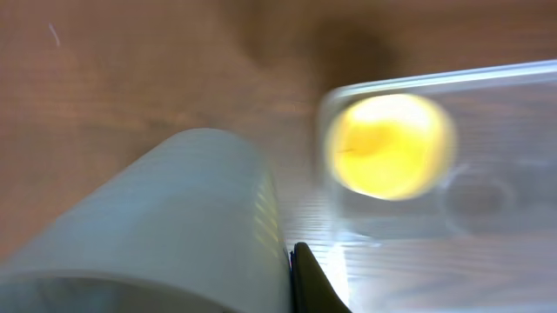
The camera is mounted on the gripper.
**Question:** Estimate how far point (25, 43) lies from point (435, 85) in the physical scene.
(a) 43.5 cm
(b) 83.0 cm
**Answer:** a

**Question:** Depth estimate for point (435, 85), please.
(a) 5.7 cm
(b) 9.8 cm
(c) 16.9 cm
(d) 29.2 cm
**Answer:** d

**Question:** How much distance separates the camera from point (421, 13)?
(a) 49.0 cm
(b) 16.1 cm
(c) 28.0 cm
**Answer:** c

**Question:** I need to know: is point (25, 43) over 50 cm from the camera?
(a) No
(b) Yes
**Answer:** a

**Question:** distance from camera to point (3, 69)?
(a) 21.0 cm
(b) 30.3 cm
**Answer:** b

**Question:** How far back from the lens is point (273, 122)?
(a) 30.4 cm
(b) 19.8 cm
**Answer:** a

